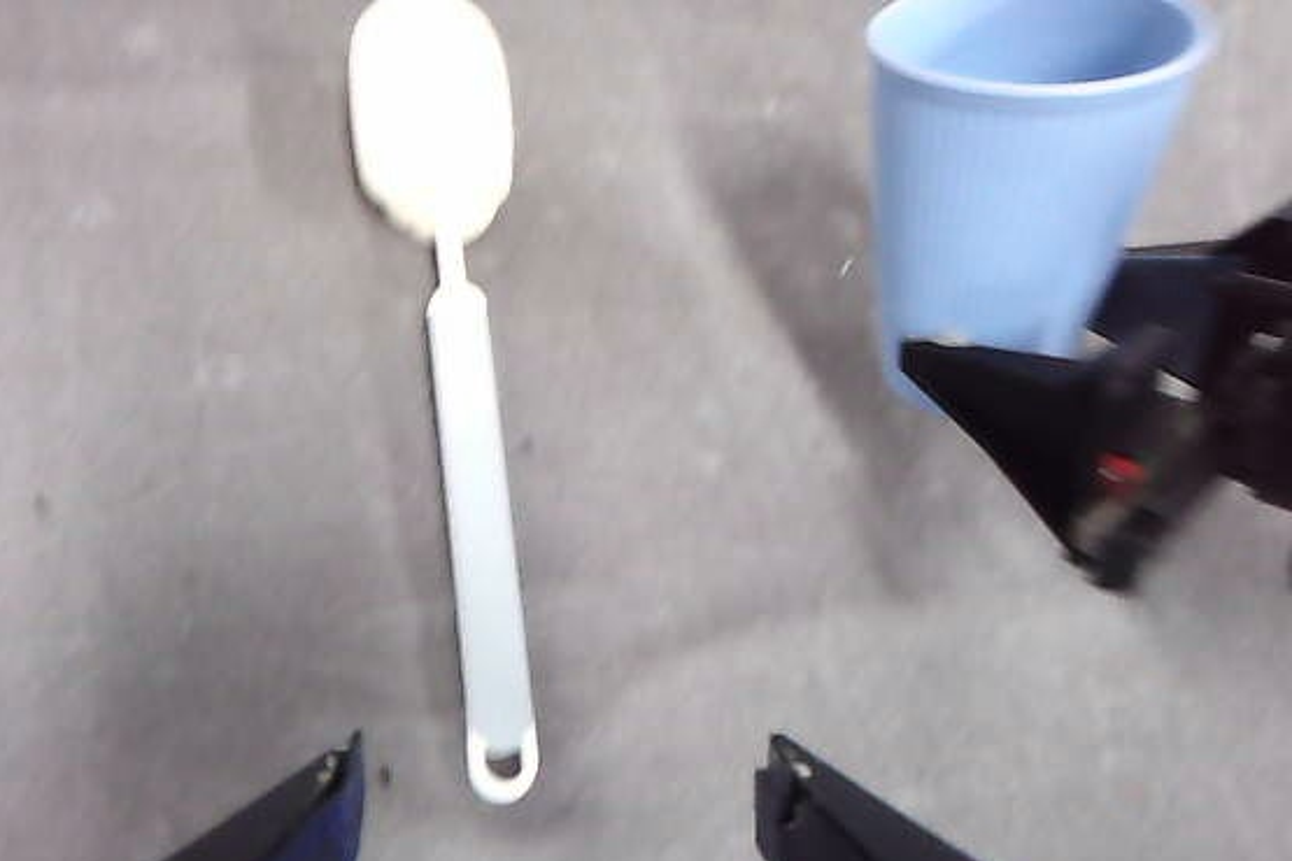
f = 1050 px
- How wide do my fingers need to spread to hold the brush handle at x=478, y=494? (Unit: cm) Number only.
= 1.8
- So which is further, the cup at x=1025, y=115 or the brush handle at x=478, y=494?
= brush handle
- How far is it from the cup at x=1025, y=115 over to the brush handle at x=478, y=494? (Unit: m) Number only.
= 0.173
